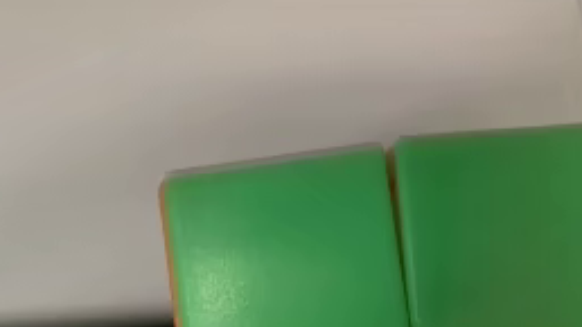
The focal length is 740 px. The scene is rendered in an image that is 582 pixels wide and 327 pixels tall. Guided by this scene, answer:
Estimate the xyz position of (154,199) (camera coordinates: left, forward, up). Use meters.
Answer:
(0.035, 0.205, -0.009)

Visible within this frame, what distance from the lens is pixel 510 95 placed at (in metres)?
0.22

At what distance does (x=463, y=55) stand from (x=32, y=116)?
12.5 cm

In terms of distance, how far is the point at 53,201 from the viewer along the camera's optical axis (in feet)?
0.68

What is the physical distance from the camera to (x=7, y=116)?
0.713 feet

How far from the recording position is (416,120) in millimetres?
213

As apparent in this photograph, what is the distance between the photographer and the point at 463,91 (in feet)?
0.71

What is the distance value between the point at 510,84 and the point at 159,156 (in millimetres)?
105

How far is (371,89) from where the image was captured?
21.8 centimetres

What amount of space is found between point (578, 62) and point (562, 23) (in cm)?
1.5

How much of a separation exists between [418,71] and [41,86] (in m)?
0.11

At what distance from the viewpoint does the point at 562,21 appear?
0.748 ft

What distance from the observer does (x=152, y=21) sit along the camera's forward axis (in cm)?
23.0

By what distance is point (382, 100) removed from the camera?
0.22 metres

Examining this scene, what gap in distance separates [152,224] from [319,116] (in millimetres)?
54

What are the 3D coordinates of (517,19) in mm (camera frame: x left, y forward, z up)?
(-73, 229, 47)

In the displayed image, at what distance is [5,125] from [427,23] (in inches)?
4.90

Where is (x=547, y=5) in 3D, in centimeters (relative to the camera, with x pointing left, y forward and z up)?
(-8.4, 23.1, 5.2)
